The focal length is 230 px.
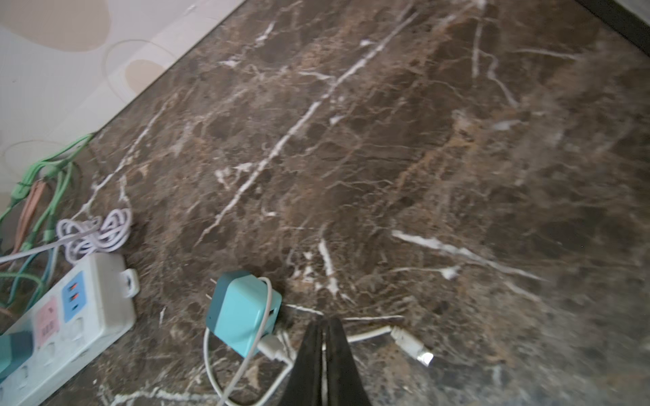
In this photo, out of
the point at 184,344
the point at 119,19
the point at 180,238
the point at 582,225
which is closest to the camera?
the point at 582,225

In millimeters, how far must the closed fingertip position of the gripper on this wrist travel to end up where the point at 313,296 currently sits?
80

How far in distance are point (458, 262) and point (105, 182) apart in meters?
0.399

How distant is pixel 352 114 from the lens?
193 mm

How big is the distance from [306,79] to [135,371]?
30.5 cm

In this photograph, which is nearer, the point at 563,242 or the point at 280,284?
the point at 563,242

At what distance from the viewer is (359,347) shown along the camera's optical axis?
0.510 ft

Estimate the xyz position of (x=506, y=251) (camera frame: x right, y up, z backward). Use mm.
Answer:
(112, -28, -139)

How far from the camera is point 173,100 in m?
0.278

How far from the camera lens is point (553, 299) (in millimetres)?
128

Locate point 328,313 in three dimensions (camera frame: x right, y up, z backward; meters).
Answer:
(0.003, -0.076, -0.167)

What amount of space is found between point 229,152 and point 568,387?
0.286 meters

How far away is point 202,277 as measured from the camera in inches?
8.27

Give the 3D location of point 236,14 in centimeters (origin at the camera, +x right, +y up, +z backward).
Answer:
(-10.5, 20.9, -27.2)

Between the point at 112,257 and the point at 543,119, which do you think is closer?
the point at 543,119

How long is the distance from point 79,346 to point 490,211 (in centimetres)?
34.9

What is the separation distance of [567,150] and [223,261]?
26.2cm

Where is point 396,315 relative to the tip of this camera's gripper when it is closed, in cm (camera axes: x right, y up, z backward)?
(4.8, -2.0, -5.7)

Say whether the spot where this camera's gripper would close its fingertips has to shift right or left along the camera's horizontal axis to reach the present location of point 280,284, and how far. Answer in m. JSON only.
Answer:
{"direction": "left", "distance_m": 0.036}

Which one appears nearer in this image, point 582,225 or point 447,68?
point 582,225

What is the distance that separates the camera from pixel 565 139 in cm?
14.1

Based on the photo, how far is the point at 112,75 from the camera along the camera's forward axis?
314 mm

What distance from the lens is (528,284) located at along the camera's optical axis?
13.3cm

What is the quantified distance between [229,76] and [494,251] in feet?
0.945

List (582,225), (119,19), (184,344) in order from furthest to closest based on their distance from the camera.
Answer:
(119,19)
(184,344)
(582,225)

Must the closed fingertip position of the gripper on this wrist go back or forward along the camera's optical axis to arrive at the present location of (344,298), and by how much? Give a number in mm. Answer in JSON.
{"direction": "forward", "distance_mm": 70}

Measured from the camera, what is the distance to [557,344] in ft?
0.406
